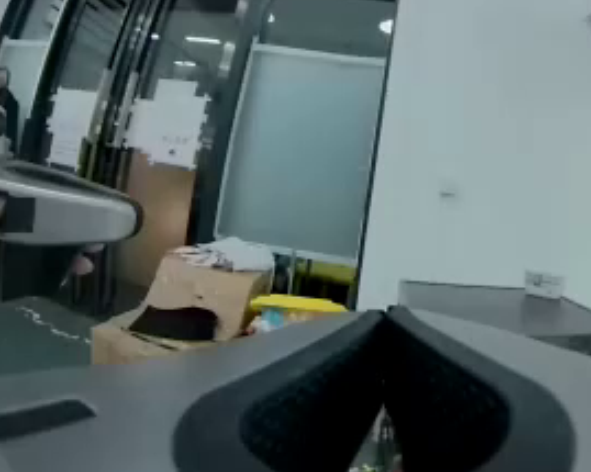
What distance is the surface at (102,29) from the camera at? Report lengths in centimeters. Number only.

215.4

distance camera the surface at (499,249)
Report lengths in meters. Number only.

1.479

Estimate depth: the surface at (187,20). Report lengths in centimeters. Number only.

205.4

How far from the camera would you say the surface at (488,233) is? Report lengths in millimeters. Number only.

1481

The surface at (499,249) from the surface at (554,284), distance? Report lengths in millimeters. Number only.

578

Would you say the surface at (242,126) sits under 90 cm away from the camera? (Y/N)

N

